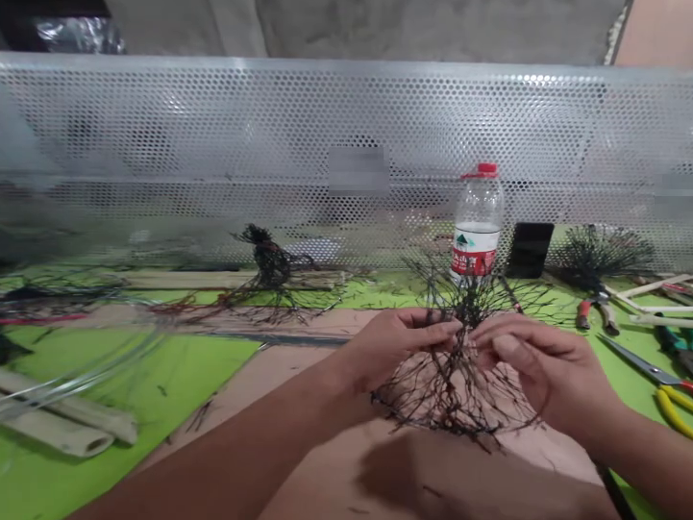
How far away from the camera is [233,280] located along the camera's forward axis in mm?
742

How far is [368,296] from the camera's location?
626 mm

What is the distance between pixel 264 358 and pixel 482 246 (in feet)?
1.465

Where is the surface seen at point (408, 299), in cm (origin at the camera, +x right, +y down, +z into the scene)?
(12.5, 10.5, 59.6)

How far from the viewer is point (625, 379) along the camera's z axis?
0.290m

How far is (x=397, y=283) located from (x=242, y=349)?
1.084 ft

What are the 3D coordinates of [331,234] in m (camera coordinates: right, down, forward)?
(-0.044, -0.127, 1.216)

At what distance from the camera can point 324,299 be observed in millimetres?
624

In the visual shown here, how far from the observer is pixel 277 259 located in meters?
0.646

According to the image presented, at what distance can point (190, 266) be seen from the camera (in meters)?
0.902

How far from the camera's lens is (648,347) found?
336mm

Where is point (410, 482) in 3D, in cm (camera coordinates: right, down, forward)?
(5.4, 26.1, 24.6)

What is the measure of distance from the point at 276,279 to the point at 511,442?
1.725ft

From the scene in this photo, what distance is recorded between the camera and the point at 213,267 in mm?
883

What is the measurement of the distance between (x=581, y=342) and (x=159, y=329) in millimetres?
640

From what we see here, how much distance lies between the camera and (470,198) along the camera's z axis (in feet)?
1.723

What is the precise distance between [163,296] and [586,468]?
0.788 meters
